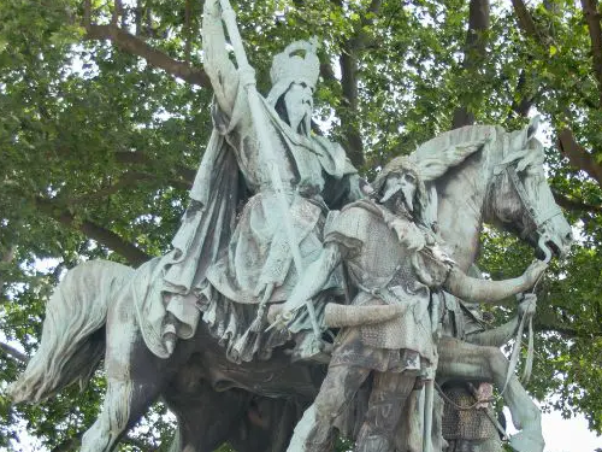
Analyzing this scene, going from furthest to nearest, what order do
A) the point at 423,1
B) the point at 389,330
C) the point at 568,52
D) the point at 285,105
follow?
1. the point at 423,1
2. the point at 568,52
3. the point at 285,105
4. the point at 389,330

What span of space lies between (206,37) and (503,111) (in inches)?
254

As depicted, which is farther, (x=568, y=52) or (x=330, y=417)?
(x=568, y=52)

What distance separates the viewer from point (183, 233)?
33.1 ft

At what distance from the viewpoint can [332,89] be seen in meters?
15.9

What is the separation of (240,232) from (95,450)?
152 centimetres

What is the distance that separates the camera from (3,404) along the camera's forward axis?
16.8 meters

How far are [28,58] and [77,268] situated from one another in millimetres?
5181

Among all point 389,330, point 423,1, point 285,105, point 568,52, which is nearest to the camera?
point 389,330

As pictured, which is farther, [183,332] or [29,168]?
[29,168]

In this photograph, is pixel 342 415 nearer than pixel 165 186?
Yes

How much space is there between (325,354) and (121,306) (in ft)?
4.78

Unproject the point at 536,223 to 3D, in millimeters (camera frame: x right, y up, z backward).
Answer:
(1292, 13, -9462)

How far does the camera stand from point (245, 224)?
10.0 meters

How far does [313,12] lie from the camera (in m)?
15.5

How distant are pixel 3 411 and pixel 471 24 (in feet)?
19.7

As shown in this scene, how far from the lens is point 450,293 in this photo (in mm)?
9444

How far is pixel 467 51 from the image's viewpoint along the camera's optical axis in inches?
620

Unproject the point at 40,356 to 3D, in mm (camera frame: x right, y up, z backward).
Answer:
(-1557, -777, -10218)

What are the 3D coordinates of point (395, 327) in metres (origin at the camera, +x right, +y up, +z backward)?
(0.49, -0.53, -8.98)

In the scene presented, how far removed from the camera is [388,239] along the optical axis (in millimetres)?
9276

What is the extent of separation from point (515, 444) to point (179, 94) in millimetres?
8117

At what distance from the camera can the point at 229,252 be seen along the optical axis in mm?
10033
